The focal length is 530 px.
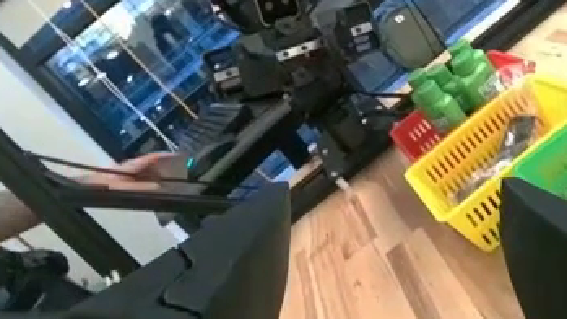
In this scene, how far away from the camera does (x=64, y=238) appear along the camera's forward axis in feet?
2.434

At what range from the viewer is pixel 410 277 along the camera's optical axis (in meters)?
0.465

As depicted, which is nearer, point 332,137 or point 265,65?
point 265,65

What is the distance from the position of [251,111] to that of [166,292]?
1125mm

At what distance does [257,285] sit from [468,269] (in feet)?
1.219

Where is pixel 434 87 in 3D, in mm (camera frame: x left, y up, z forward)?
(-151, 72, 508)

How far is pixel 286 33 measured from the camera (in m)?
0.553

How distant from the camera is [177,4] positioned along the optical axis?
3.250 meters

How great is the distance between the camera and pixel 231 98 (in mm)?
560

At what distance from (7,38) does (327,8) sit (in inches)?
132.28

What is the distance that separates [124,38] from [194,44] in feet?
1.391

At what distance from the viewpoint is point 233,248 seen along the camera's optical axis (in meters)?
0.077

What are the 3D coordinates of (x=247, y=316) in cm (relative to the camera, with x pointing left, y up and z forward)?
(0.5, -2.2, 7.8)

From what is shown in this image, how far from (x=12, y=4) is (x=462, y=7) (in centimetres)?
278.4

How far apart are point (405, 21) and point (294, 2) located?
0.392 feet

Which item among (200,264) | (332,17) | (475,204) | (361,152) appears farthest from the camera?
(361,152)

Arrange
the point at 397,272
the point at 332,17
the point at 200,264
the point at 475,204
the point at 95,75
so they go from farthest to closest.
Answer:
the point at 95,75 > the point at 332,17 > the point at 397,272 > the point at 475,204 > the point at 200,264

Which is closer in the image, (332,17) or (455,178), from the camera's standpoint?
(455,178)

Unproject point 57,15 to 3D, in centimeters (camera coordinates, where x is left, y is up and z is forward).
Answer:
(135.4, 87.9, 331.1)

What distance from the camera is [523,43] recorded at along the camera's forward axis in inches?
26.31

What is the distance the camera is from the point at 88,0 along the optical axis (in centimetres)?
327.4

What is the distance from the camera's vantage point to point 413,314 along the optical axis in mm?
423

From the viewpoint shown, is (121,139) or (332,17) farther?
(121,139)
